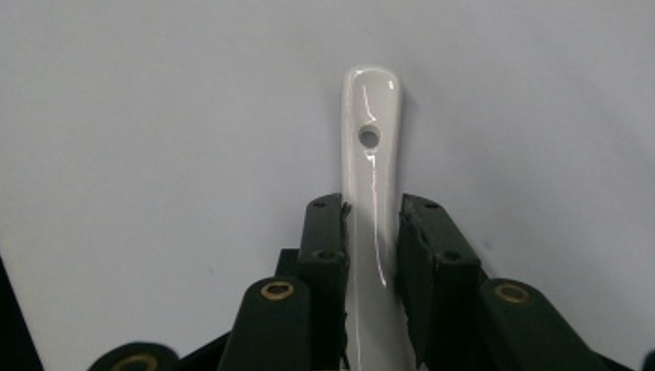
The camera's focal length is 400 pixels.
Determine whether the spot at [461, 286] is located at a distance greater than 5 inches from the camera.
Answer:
no
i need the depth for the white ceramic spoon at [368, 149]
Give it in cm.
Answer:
10.7
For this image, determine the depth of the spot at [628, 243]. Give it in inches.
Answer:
4.2
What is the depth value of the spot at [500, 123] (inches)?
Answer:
4.7
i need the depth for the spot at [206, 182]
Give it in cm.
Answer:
12.1
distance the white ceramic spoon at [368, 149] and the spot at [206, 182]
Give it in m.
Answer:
0.050
